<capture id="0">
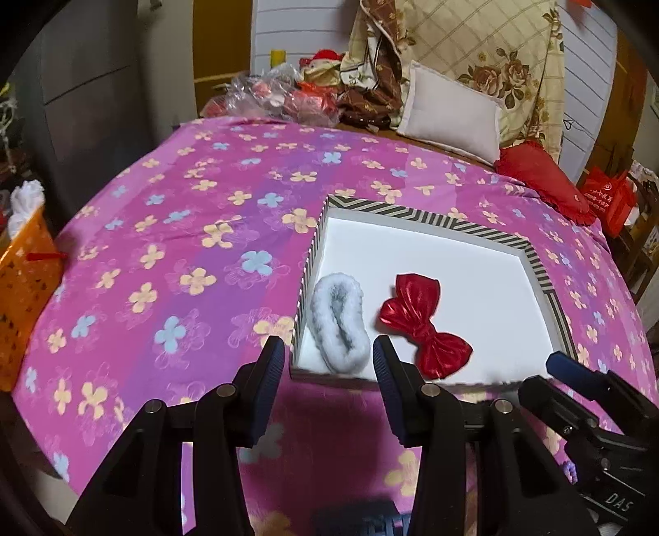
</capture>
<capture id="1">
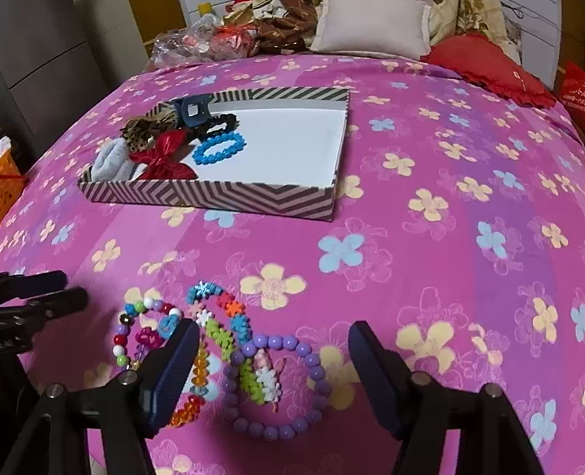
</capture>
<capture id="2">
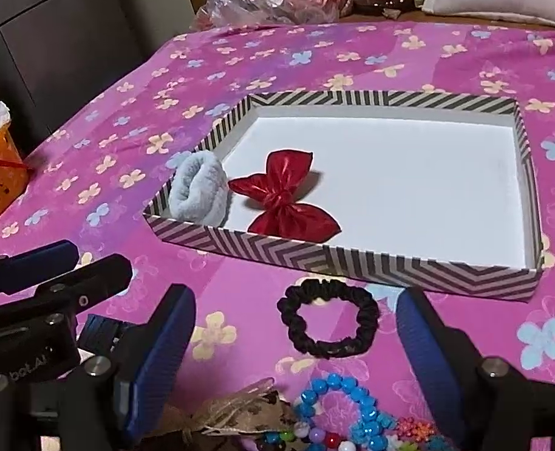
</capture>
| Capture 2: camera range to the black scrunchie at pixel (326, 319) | 25.2 cm. |
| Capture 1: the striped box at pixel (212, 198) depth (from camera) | 23.4 cm. |
